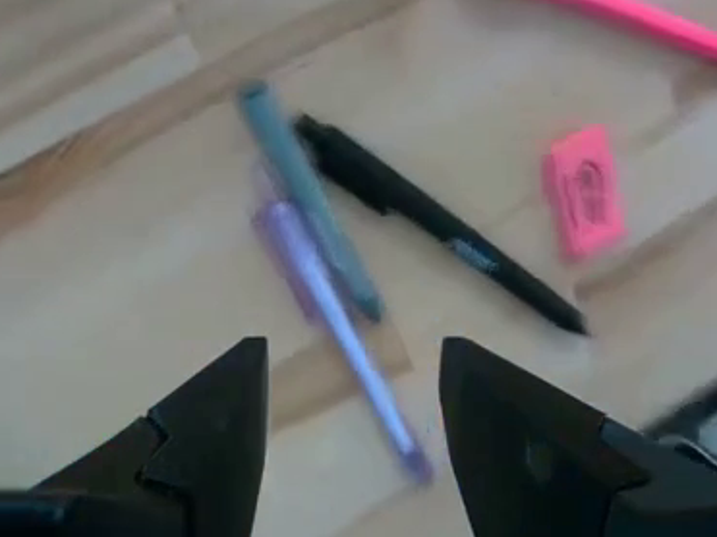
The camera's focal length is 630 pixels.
300 mm — is the surface at (354,192) closer than that to the camera? (yes/no) yes
Of the surface at (538,528) and the surface at (20,138), which one is farther from the camera? the surface at (20,138)
What's the camera depth reading for the surface at (140,196)? Give it in millimetres. 169 mm
Which is closest to the camera between the surface at (385,333) and the surface at (12,356)? the surface at (12,356)
Range to the surface at (708,358)? Give it in millimetres. 293 mm
How far from the surface at (12,356) is the surface at (140,196)? Give it in millimetres. 59 mm
